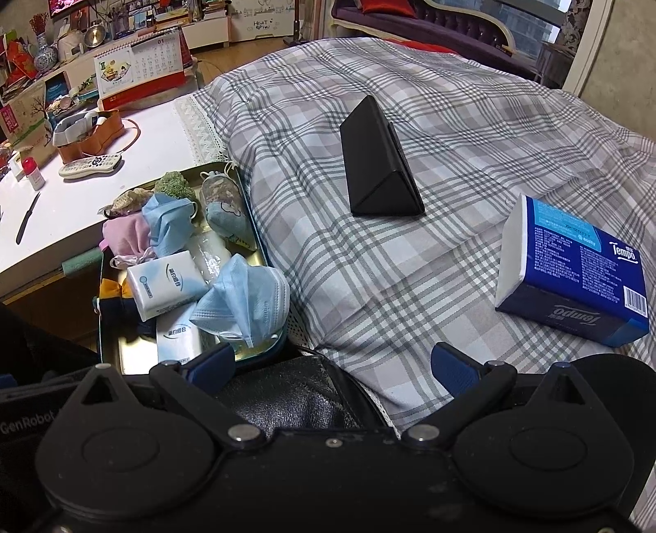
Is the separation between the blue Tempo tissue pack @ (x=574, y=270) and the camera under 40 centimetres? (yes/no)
yes
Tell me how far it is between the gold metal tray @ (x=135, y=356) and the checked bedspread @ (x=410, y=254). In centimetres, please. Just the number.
29.8
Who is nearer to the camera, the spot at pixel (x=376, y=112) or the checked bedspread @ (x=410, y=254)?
checked bedspread @ (x=410, y=254)
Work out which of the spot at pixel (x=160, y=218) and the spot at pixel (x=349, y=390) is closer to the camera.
spot at pixel (x=349, y=390)
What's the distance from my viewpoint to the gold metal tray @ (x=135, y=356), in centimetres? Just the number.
26.5
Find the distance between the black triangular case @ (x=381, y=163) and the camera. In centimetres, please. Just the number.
26.6
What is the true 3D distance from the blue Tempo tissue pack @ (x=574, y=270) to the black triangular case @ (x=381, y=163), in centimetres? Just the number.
19.1
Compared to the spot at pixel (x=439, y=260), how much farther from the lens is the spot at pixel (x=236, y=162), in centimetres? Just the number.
12.4
